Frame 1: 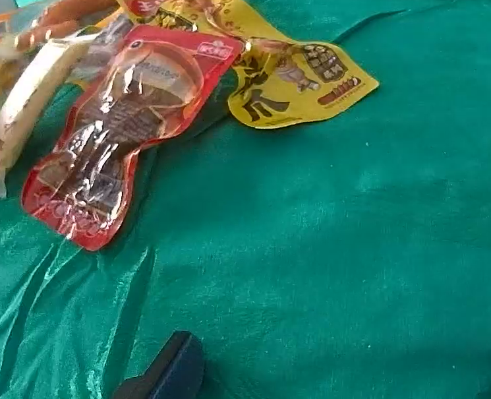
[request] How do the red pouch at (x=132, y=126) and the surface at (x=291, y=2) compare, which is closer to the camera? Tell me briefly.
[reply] That would be the red pouch at (x=132, y=126).
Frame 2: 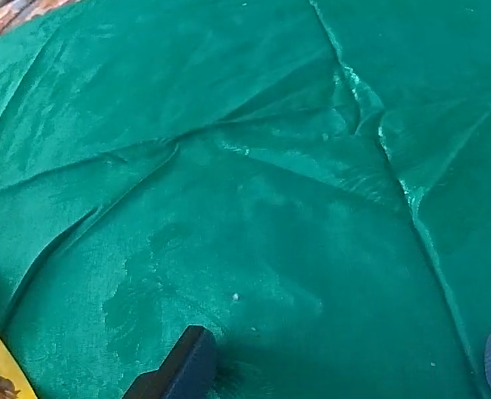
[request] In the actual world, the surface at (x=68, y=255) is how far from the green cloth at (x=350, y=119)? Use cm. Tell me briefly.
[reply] I'd say 13.8 centimeters.
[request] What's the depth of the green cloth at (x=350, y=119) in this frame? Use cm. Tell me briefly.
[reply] Approximately 18.1 centimeters.
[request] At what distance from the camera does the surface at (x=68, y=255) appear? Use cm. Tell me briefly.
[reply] Close to 16.1 centimeters.
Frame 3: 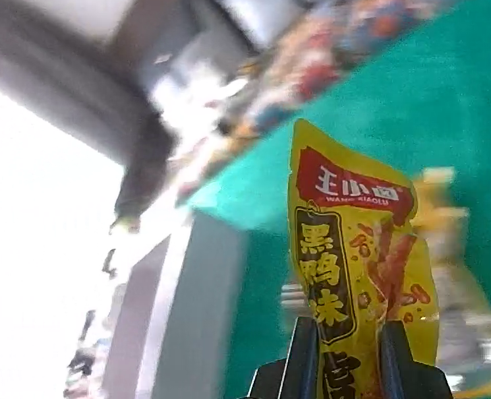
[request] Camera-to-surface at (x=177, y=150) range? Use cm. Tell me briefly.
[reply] Around 176.3 centimeters.
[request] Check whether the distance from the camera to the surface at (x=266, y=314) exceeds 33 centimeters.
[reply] yes
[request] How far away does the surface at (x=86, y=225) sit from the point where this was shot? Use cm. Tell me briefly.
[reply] Depth: 200.0 centimeters.
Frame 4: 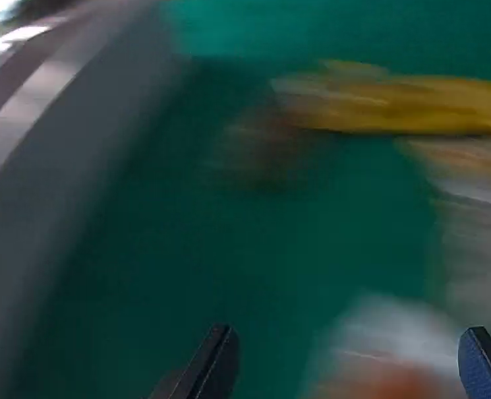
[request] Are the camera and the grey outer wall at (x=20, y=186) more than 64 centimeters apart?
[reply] no
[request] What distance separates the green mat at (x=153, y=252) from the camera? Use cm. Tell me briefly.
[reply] The depth is 24.9 centimeters.
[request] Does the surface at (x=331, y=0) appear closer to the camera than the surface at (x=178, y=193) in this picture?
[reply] no
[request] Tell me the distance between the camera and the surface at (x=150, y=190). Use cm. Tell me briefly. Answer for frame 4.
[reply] It's about 28.9 centimeters away.
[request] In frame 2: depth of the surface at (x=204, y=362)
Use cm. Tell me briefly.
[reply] Looks like 10.8 centimeters.
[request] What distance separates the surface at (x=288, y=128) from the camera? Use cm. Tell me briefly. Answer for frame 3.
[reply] I'd estimate 62.5 centimeters.
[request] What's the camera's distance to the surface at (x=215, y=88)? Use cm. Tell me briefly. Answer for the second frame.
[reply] It's roughly 22.1 centimeters from the lens.
